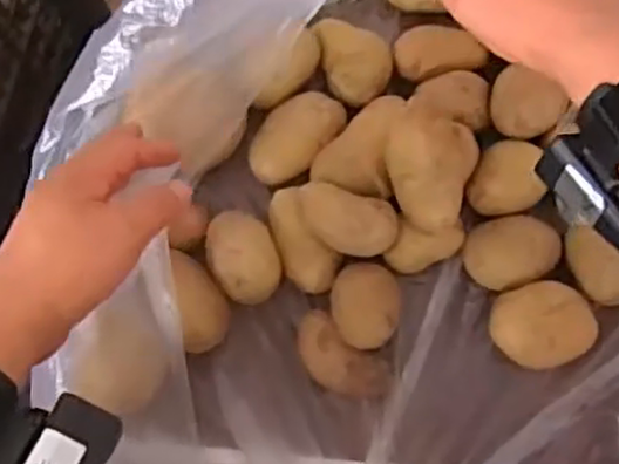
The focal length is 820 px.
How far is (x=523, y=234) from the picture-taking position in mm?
561

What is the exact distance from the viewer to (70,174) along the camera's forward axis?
0.42m

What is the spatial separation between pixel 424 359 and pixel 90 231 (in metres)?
0.27

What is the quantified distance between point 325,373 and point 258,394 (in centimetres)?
4.8

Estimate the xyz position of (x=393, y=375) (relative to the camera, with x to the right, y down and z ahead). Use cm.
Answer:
(5.7, 9.8, 56.0)

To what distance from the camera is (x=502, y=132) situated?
22.68 inches

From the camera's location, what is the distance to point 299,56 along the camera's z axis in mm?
598

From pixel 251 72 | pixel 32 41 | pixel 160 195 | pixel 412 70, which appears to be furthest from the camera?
pixel 32 41

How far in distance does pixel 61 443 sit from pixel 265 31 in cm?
27.9

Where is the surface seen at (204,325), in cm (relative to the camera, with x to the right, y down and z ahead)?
(-7.1, 6.3, 55.4)

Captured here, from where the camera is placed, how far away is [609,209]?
0.42 meters

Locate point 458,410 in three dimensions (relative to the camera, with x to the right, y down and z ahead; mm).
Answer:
(105, 126, 575)

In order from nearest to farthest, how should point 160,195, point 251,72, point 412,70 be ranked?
point 160,195
point 251,72
point 412,70

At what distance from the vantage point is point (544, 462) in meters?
0.55

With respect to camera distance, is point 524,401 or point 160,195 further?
point 524,401

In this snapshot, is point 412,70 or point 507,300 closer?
point 507,300

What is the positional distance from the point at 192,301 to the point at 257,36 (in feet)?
0.58

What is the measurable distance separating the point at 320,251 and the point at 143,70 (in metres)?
0.17

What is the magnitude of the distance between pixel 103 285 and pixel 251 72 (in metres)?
0.19

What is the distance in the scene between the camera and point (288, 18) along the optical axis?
1.712 feet

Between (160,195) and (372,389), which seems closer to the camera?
(160,195)

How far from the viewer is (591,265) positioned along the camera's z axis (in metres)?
0.56

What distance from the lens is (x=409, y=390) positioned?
567 millimetres
